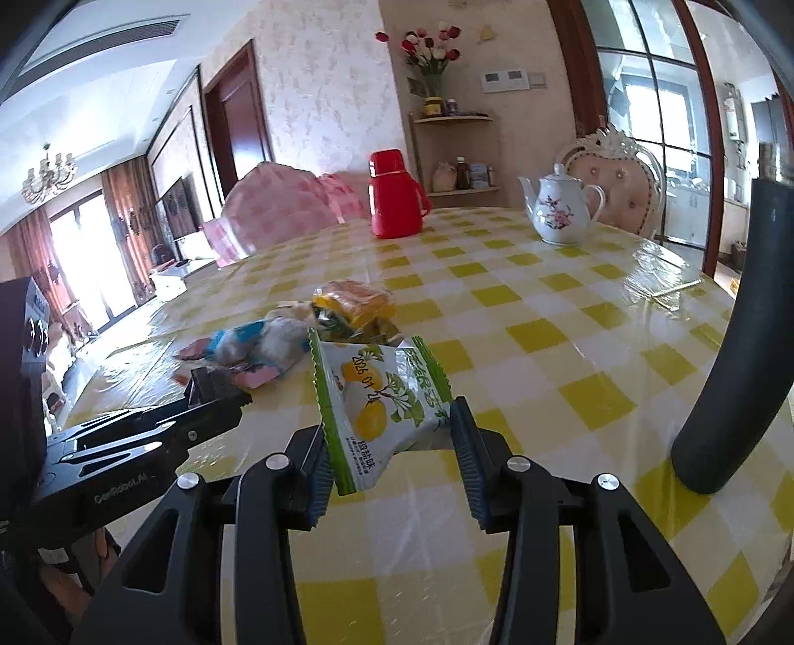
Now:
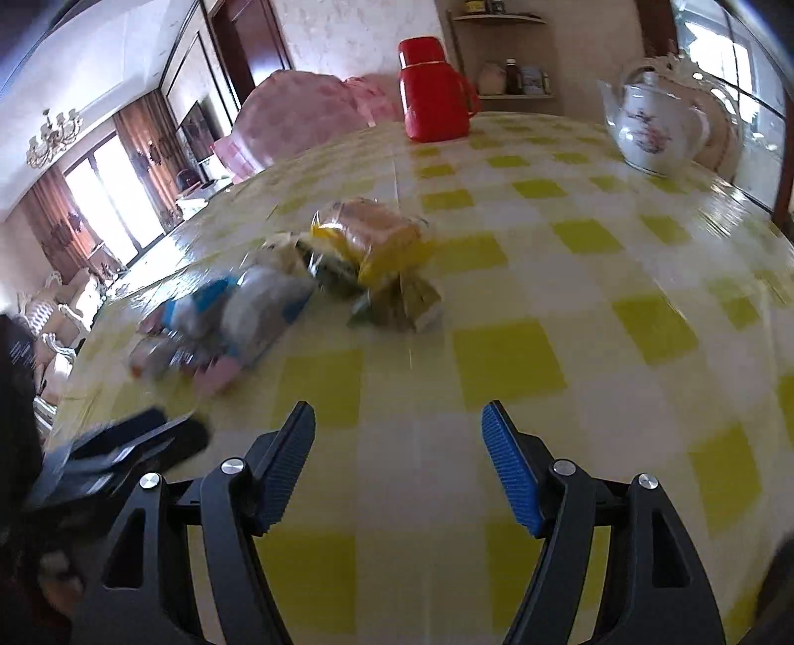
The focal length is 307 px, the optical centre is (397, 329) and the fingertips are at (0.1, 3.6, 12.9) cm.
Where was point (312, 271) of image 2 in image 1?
[322, 319]
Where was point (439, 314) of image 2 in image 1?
[401, 342]
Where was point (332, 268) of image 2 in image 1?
[336, 316]
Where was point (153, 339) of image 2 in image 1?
[195, 361]
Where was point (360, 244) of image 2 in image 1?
[351, 305]
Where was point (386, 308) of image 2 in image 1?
[370, 336]
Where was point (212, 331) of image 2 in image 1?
[248, 356]
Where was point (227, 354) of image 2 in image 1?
[266, 366]
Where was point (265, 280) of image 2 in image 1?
[291, 324]
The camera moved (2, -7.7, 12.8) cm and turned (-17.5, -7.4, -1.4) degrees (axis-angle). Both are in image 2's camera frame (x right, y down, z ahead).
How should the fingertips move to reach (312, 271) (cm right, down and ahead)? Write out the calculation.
In image 1: (322, 319)
Lens distortion: small
Corrected for the turn = (322, 319) rotated by (17.5, 7.4, 1.4) degrees = (362, 221)
Disparity in x = 362 - 312 = 50 px
Pixels from centre = 362 - 397 = -35 px
Depth = (focal length * move right - pixels from centre * move ahead) / disparity = (307 * 2 - (-35) * 12.8) / 50 = (614 - (-448)) / 50 = 1062 / 50 = 21.2 cm
Right of the camera ≈ -6.1 cm
Down from the camera ≈ -4.2 cm
From the fingertips = (right, down, depth) - fingertips = (-6.1, -4.2, 21.2) - (0.1, 3.6, 12.9) = (-6.2, -7.8, 8.3) cm
Would closing now pinch that exact spot? no
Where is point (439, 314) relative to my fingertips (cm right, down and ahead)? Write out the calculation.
In image 1: (401, 342)
Lens distortion: small
Corrected for the turn = (401, 342) rotated by (17.5, 7.4, 1.4) degrees = (443, 246)
Disparity in y = 246 - 314 = -68 px
Pixels from centre = 246 - 329 = -83 px
Depth = (focal length * move down - pixels from centre * move ahead) / disparity = (307 * (-7.7) - (-83) * 12.8) / (-68) = (-2363.9 - (-1062.4)) / (-68) = -1301.5 / (-68) = 19.1 cm
Right of the camera = (x - centre x) * depth / focal length = (439 - 397) * 19.1 / 307 = 2.6 cm
Down from the camera = (y - centre y) * depth / focal length = (314 - 329) * 19.1 / 307 = -0.9 cm
From the fingertips = (right, down, depth) - fingertips = (2.6, -0.9, 19.1) - (0.1, 3.6, 12.9) = (2.5, -4.5, 6.2) cm
Would closing now pinch that exact spot? no
